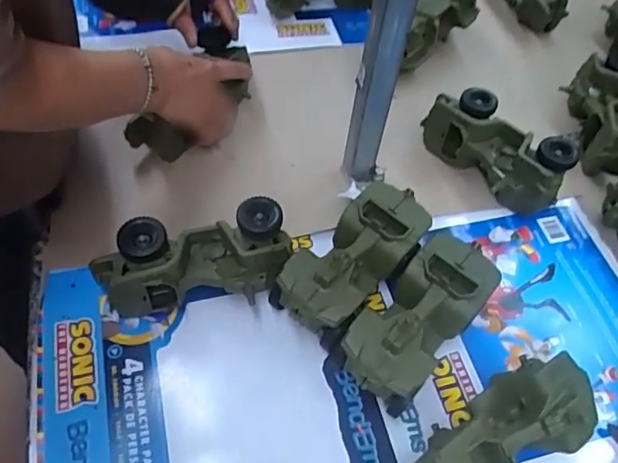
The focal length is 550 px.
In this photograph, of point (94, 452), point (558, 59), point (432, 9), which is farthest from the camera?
point (558, 59)

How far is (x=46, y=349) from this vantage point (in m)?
0.522

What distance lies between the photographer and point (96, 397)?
504 millimetres

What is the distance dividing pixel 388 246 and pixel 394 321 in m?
0.091

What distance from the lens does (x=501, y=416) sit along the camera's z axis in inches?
18.91

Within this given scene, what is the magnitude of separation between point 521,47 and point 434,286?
0.546 meters

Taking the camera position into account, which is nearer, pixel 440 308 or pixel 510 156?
pixel 440 308

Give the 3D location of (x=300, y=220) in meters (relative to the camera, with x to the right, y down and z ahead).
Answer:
(-0.009, -0.012, 0.611)

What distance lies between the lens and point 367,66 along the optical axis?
547mm

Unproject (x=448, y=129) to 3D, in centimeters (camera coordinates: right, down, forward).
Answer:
(16.7, -12.3, 66.1)

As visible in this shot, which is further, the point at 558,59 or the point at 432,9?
the point at 558,59

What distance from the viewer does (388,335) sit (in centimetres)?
47.4

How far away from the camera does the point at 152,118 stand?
62.1 centimetres

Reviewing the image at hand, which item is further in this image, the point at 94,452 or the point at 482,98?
the point at 482,98

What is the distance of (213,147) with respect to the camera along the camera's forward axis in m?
0.678

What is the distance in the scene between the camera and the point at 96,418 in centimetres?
49.2

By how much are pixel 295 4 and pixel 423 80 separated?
222 millimetres

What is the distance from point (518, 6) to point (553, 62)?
0.348 feet

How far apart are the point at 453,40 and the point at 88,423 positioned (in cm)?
72.6

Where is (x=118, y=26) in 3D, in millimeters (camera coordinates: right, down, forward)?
(-277, -298, 798)

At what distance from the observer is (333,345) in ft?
1.690

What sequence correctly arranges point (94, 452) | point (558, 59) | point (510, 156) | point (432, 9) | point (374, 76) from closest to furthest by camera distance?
point (94, 452) → point (374, 76) → point (510, 156) → point (432, 9) → point (558, 59)

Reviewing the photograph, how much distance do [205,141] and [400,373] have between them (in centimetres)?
36.7
